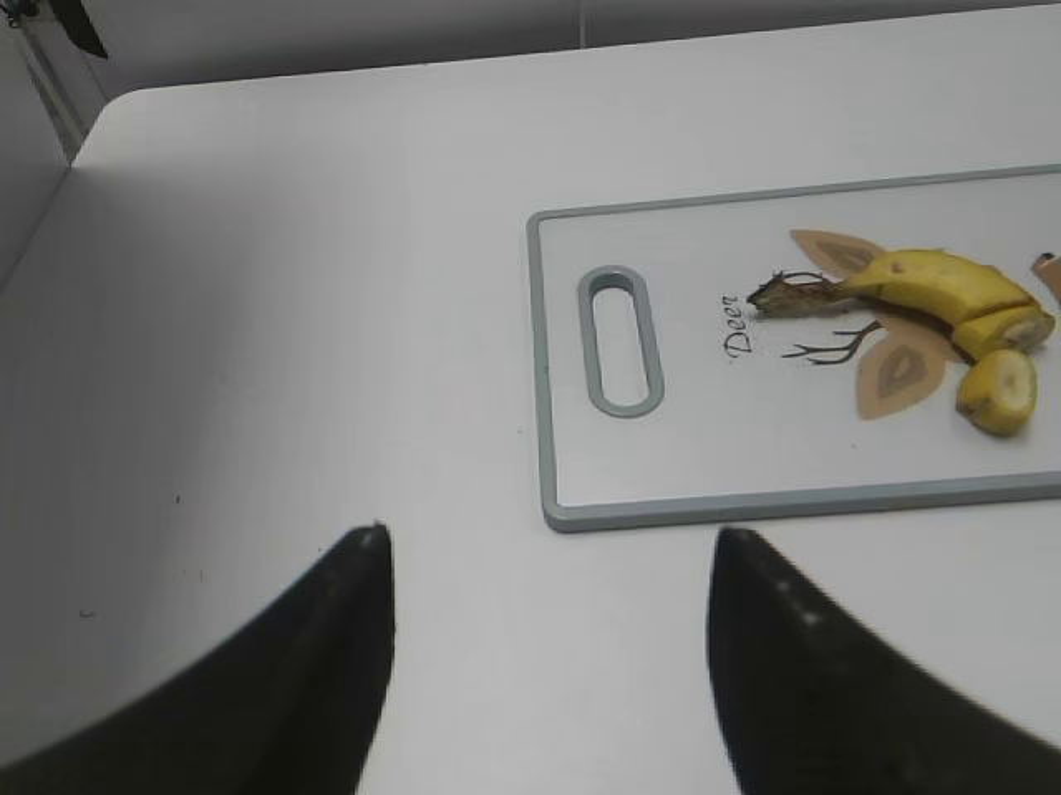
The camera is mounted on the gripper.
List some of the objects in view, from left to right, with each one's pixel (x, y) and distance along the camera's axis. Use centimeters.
white cutting board: [740, 428]; 40.7 cm
banana piece: [955, 290]; 41.8 cm
yellow banana: [987, 312]; 41.0 cm
banana piece: [1000, 395]; 38.6 cm
banana piece: [1022, 328]; 40.1 cm

